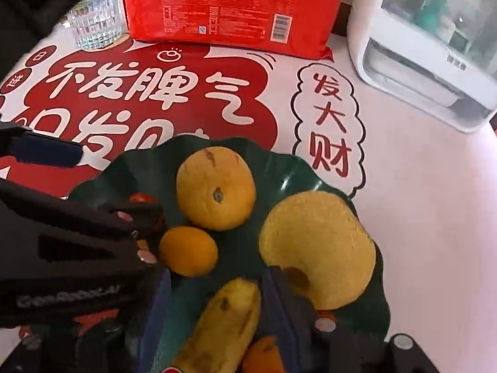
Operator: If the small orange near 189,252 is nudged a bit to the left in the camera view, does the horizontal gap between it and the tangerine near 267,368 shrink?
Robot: no
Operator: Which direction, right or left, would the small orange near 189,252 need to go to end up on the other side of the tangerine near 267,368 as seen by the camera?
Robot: right
